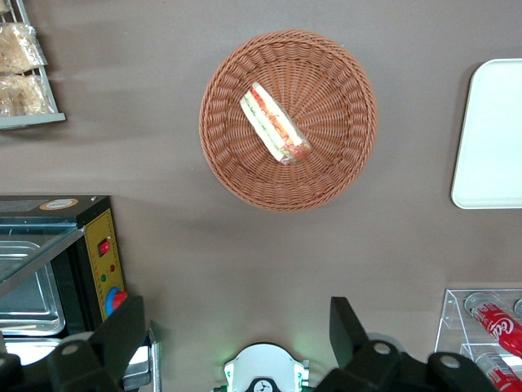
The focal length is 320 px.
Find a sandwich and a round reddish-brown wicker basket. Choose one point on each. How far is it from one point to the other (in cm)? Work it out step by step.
Sandwich: pixel (275, 124), depth ≈ 47.8 cm
Round reddish-brown wicker basket: pixel (342, 163), depth ≈ 56.4 cm
Difference in the image plane ≈ 13.3 cm
Depth difference = 56.4 - 47.8 = 8.6 cm
Straight-line distance = √(difference in the image plane² + depth difference²) = √(13.3² + 8.6²) = 15.8 cm
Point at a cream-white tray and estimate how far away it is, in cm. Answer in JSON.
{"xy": [493, 139], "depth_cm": 57.1}
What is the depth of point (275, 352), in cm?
70.4
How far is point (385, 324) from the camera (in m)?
0.708
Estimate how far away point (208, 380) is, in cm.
77.3
